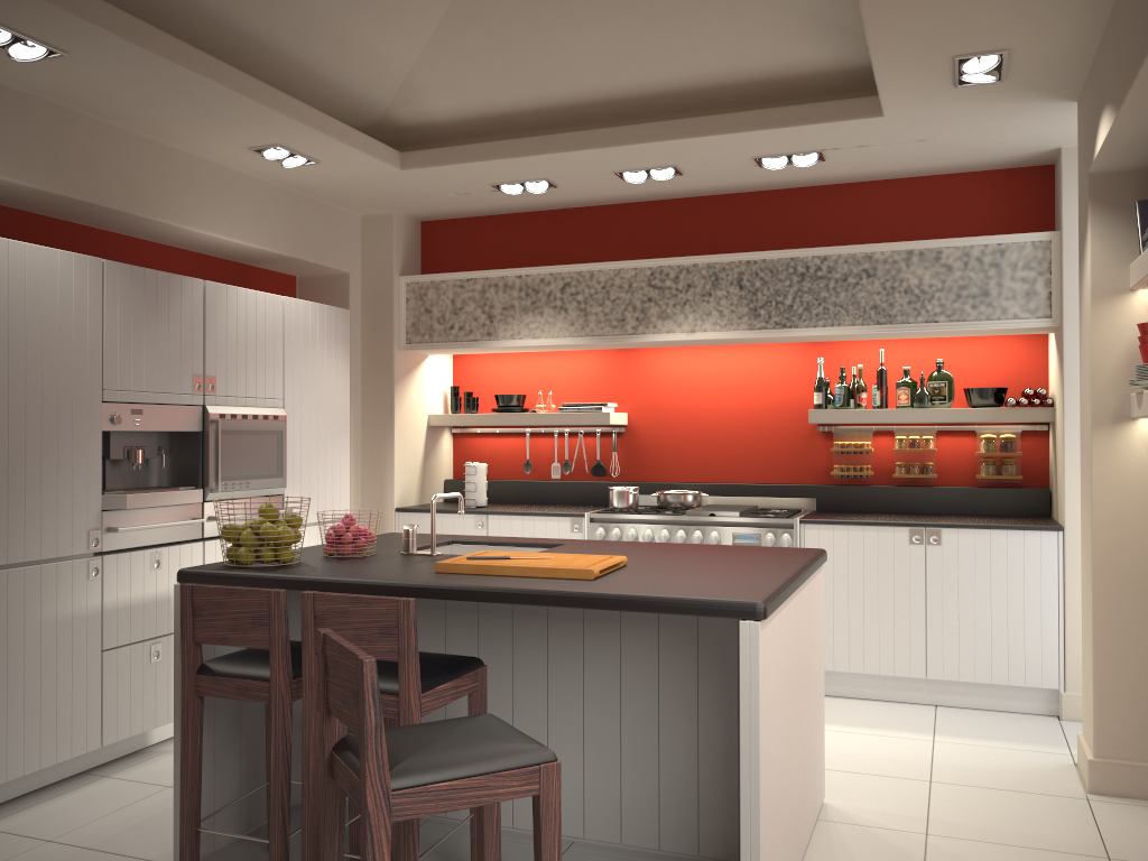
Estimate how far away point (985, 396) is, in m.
5.90
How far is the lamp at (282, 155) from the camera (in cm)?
534.3
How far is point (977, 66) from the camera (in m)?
4.06
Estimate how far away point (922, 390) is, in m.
5.90
